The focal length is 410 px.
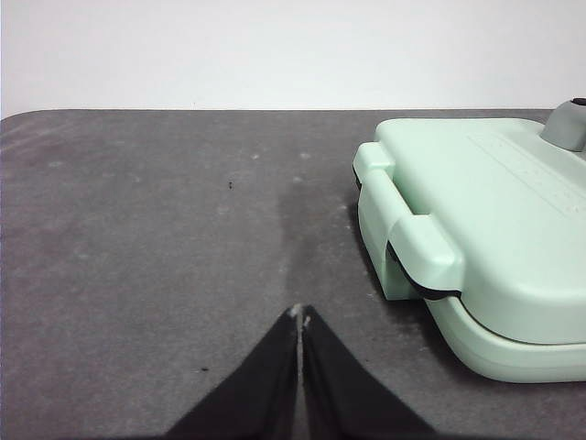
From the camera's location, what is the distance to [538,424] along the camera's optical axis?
0.226 meters

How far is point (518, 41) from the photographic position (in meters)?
0.687

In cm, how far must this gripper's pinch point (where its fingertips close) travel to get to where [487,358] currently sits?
14.2

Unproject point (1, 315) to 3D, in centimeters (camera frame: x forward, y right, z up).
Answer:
(28.5, -20.4, -6.5)

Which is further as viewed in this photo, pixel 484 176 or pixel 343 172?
pixel 343 172

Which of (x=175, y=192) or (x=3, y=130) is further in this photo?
(x=3, y=130)

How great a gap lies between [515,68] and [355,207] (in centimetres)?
48.6

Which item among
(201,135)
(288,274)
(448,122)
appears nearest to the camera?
(288,274)

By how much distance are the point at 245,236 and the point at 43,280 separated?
159 mm

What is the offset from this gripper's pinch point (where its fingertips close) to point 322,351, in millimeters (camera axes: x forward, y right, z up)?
(-31, 4, 1)

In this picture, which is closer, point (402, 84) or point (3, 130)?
point (3, 130)

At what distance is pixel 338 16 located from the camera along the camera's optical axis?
0.642 m

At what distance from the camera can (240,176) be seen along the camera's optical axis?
18.83 inches

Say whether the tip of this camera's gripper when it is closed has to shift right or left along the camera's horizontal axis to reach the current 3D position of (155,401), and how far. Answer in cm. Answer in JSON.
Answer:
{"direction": "left", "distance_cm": 8.2}

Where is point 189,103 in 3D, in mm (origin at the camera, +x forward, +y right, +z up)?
(685, -182, 193)

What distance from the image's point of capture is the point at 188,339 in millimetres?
271

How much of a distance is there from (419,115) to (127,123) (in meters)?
0.463

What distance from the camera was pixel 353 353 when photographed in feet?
0.873

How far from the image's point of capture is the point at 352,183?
0.468 m

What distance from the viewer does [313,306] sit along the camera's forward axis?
301mm

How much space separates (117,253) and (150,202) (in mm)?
87

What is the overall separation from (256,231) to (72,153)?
0.296m

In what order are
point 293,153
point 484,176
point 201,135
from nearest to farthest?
1. point 484,176
2. point 293,153
3. point 201,135

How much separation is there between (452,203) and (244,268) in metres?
0.167

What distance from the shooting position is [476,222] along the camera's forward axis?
24.1 cm

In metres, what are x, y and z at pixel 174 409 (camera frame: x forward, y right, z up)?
(0.230, -0.069, -0.104)

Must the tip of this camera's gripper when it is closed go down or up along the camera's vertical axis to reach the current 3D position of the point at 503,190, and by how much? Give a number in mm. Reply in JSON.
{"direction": "up", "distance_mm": 49}
